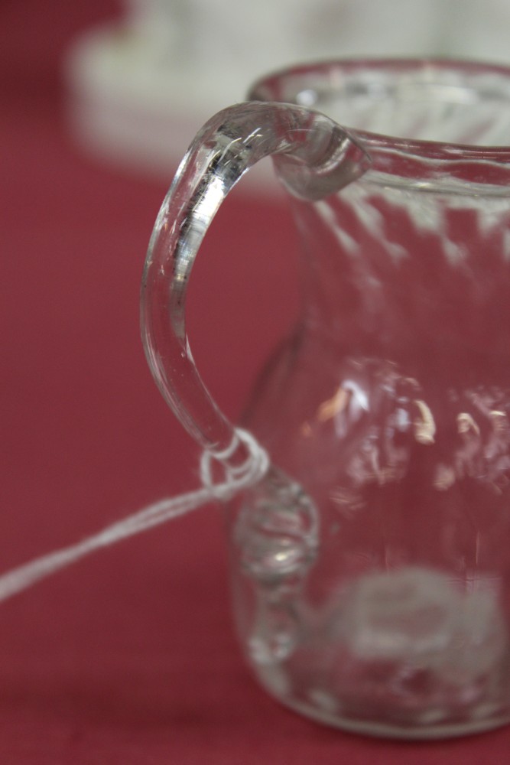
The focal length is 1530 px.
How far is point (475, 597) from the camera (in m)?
0.191
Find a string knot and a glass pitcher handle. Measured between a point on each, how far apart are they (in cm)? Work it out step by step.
String knot: at (237, 471), depth ≈ 18.8 cm
Glass pitcher handle: at (190, 221), depth ≈ 16.9 cm
Offset across the image ≈ 2.9 cm
Depth offset = 18.8 - 16.9 = 1.9 cm
Total distance = √(offset across the image² + depth offset²) = √(2.9² + 1.9²) = 3.5 cm
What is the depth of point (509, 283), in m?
0.185
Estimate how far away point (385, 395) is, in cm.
19.1
